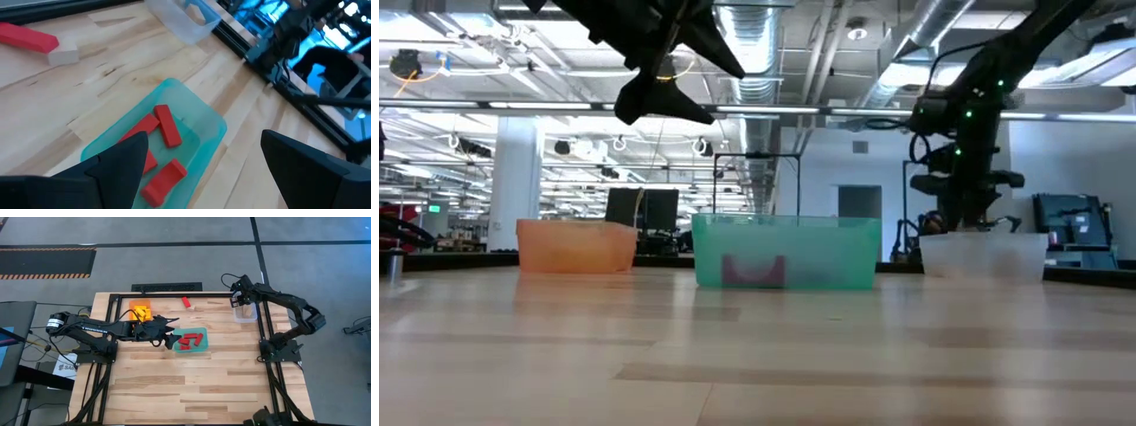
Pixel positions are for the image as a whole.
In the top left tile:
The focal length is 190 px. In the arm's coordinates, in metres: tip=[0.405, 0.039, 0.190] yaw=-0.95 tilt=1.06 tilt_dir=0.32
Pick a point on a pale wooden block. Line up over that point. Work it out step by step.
Pale wooden block: at (62, 55)
Where the gripper would land: (128, 199)
Error right in the image ≈ -0.142 m
Error up in the image ≈ 0.188 m
Image right, in the arm's axes = (cos(yaw), sin(yaw)) = (cos(-0.95), sin(-0.95)) = (0.582, -0.813)
Image up, in the arm's axes = (-sin(yaw), cos(yaw)) = (0.813, 0.582)
Move = error right × image right + error up × image up = -0.142 × (0.582, -0.813) + 0.188 × (0.813, 0.582) = (0.070, 0.225) m
Target = tip + move = (0.405, 0.039) + (0.070, 0.225) = (0.475, 0.264) m
Distance to move = √(0.070² + 0.225²) = 0.236 m
Lined up to begin with (within 0.02 m)? 0.236 ≥ 0.02, so no
